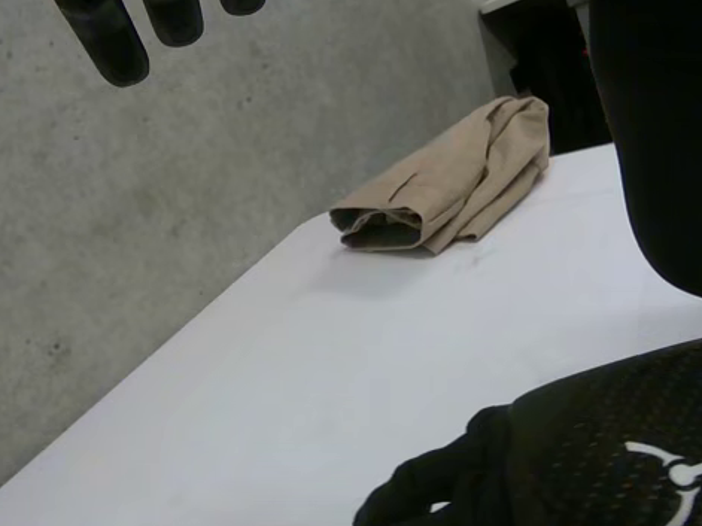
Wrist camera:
How long does the tan garment at pixel column 449, row 192 measure from end to end?
~24.5 cm
Compute the depth of the tan garment at pixel column 449, row 192 in camera coordinates.
~58.0 cm
